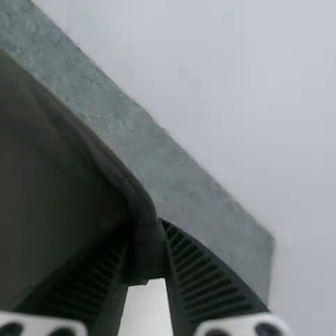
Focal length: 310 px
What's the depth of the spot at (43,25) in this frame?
449 mm
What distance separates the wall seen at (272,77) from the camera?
431 mm
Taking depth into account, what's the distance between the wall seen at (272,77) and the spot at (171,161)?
205 mm
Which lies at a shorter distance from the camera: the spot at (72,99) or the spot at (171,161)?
the spot at (72,99)
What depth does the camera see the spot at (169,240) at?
115 mm
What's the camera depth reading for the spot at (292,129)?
477 mm
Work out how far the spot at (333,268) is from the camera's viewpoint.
604 mm
